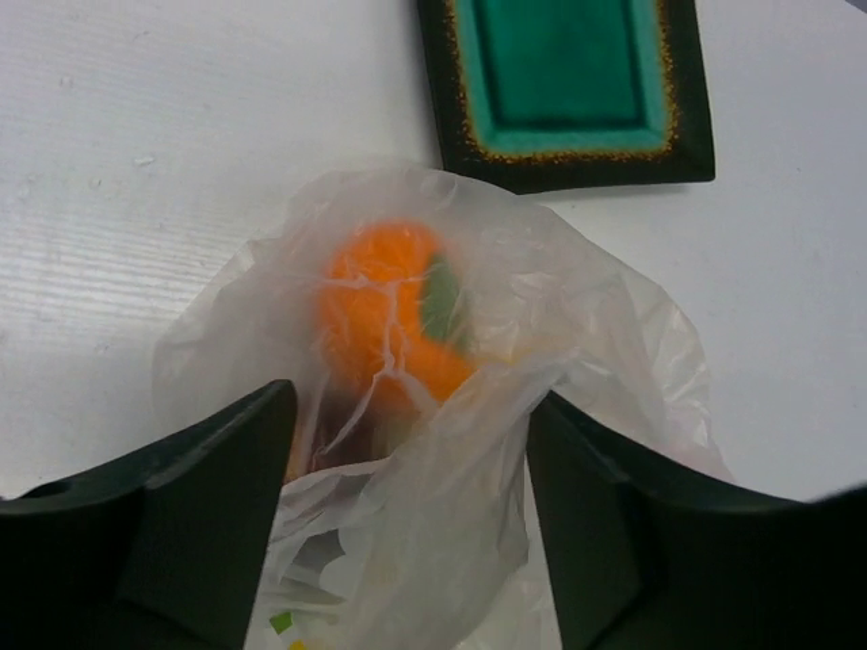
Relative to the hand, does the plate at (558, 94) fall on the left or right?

Right

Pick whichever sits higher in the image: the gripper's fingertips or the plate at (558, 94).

The plate at (558, 94)

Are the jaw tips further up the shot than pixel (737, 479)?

Yes

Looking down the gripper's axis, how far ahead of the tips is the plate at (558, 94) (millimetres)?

229 mm

